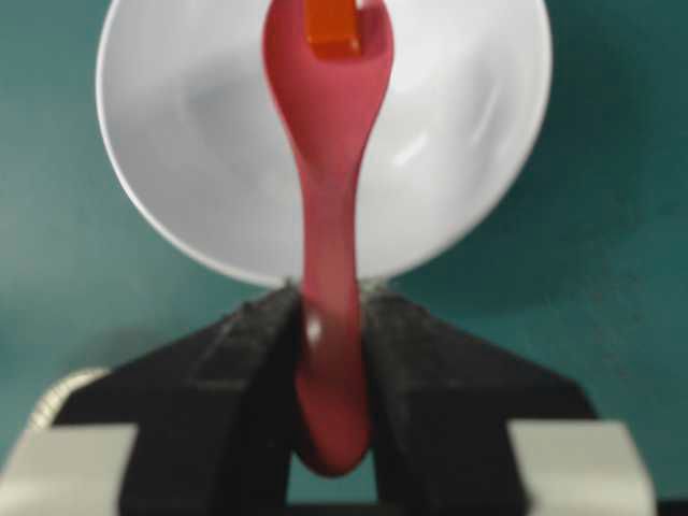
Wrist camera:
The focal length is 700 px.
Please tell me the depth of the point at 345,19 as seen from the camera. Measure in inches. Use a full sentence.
From the viewpoint of this photo, the point at 345,19 is 6.5 in away.

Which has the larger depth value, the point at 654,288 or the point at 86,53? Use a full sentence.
For the point at 654,288 versus the point at 86,53, the deeper object is the point at 86,53.

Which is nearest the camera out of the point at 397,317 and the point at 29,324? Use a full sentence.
From the camera's viewpoint, the closer of the point at 397,317 and the point at 29,324 is the point at 397,317.

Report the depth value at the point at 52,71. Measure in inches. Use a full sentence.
The point at 52,71 is at a depth of 12.5 in.

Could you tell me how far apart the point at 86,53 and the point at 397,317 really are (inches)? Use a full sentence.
A straight line from the point at 86,53 to the point at 397,317 would be 10.0 in long.

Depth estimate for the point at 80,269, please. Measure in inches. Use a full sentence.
The point at 80,269 lies at roughly 12.1 in from the camera.

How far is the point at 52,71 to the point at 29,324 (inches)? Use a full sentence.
A straight line from the point at 52,71 to the point at 29,324 would be 4.5 in long.

